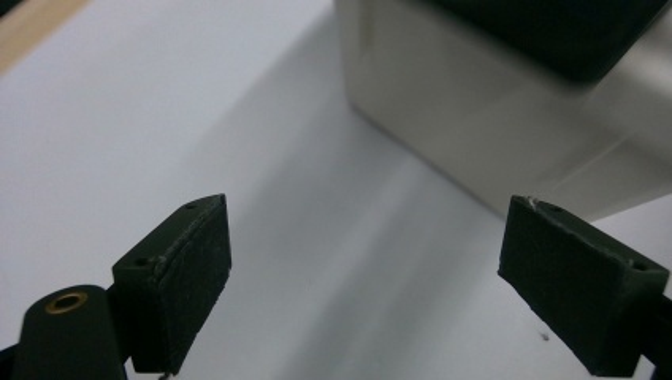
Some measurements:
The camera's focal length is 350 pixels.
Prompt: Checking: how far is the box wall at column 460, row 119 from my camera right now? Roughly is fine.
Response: approximately 16 cm

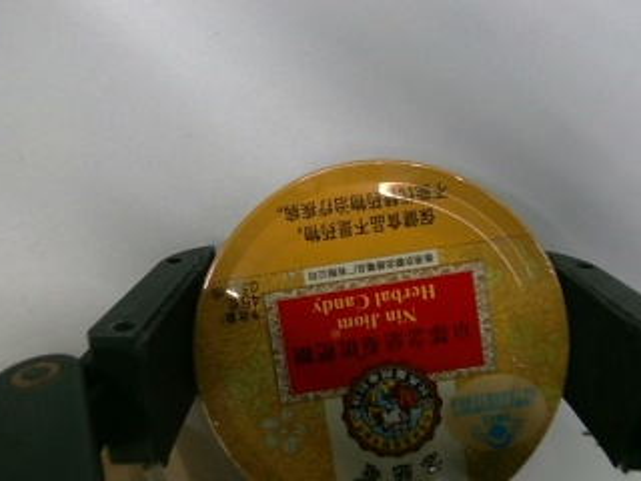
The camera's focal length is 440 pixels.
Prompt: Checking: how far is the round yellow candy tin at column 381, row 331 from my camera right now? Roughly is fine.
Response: approximately 7 cm

